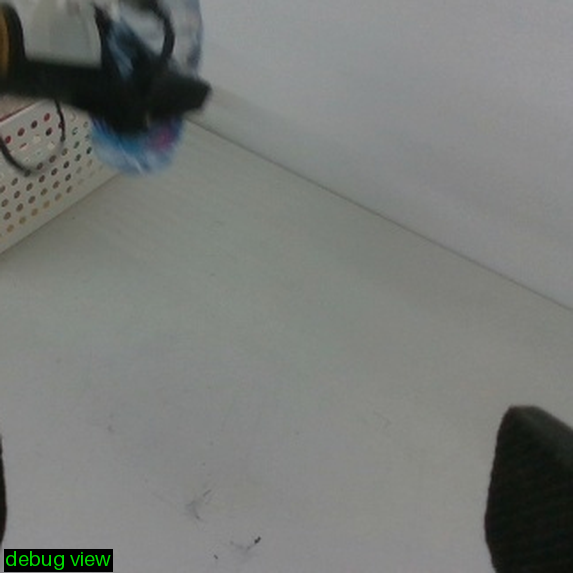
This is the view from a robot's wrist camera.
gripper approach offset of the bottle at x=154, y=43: 39.2 centimeters
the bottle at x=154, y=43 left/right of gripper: Left
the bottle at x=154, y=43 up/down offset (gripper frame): 2.4 centimeters up
